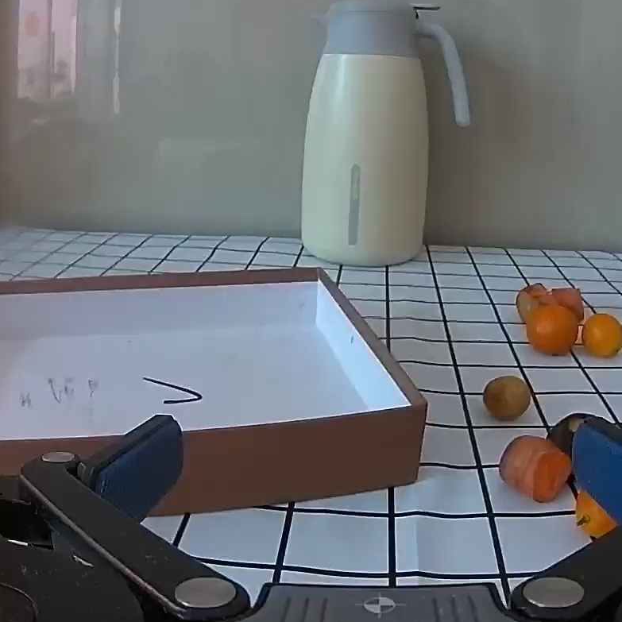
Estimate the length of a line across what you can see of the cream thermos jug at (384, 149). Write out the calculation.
Real size ≈ 27.1 cm
Endpoints: (373, 264), (400, 4)
Size in the image = √((400 − 373)² + (264 − 4)²) = 261 px
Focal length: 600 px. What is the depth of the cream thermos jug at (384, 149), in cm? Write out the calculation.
Depth = focal length × real size / size in the image = 600 × 27.1 / 261 = 62.3 cm
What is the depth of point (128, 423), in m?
0.313
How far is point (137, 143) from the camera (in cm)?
69.8
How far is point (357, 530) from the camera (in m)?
0.256
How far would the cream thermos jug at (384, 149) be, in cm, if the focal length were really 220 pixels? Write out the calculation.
Depth = focal length × real size / size in the image = 220 × 27.1 / 261 = 22.8 cm
